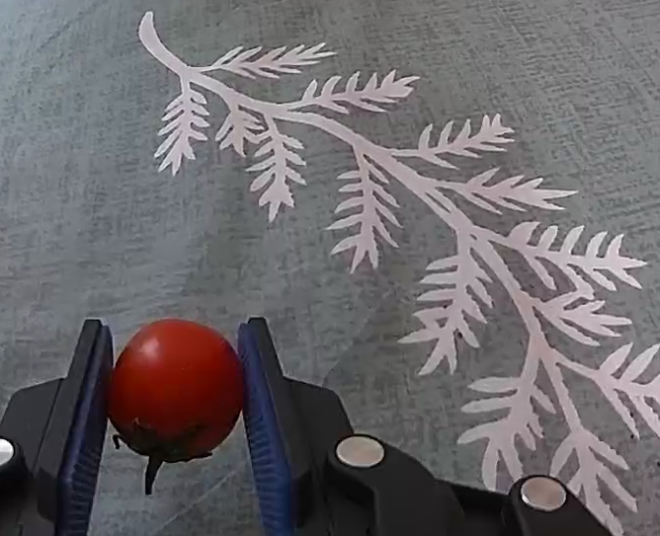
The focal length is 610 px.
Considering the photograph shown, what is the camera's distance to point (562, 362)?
144 mm

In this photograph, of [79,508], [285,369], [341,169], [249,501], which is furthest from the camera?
[341,169]

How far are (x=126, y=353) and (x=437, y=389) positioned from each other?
0.245 ft

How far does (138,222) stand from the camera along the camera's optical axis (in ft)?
0.603

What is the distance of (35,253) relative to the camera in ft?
0.589

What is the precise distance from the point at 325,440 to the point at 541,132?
0.145 meters

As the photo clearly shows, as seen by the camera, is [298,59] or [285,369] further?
[298,59]

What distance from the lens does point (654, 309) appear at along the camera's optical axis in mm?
151

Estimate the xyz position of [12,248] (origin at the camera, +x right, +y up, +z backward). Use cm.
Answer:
(-10.4, 0.5, -18.2)

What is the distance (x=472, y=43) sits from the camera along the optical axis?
8.92 inches

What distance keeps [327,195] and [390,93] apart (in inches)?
2.10

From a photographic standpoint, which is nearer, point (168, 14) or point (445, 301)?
point (445, 301)

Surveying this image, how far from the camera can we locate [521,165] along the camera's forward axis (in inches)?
7.32

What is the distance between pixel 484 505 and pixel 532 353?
2.86 inches

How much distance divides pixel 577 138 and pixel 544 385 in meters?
0.090

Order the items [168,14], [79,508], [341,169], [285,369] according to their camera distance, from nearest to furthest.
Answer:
1. [79,508]
2. [285,369]
3. [341,169]
4. [168,14]

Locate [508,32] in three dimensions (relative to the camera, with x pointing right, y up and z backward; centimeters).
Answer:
(7.7, 9.2, -23.0)

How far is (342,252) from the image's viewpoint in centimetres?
16.9

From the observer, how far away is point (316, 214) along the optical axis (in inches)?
7.02

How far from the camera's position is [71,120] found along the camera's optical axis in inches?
8.66

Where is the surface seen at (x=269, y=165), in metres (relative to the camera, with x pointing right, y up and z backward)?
(-0.019, 0.033, -0.193)

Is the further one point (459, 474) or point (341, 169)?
point (341, 169)

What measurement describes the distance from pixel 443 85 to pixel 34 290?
15.6 centimetres
